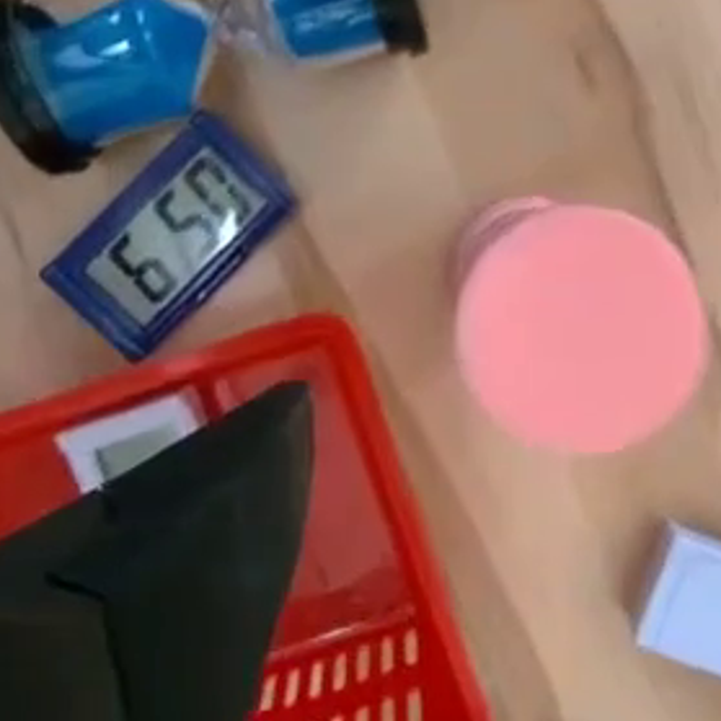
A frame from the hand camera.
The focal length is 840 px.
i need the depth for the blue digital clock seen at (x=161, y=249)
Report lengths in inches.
8.8
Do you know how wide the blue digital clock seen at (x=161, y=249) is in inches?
1.4
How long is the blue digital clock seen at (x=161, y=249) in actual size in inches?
2.4
